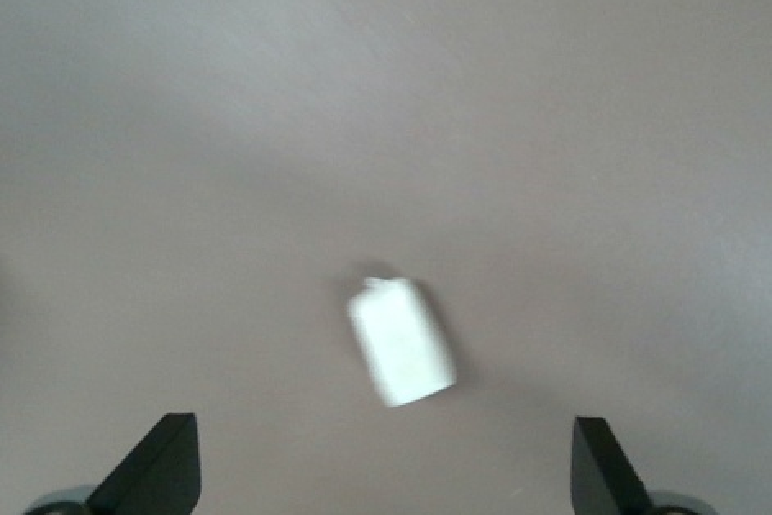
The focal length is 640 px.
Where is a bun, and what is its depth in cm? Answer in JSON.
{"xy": [404, 341], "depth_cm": 36.5}
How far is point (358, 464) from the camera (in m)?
0.379
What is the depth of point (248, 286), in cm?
37.4
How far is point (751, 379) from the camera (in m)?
0.356
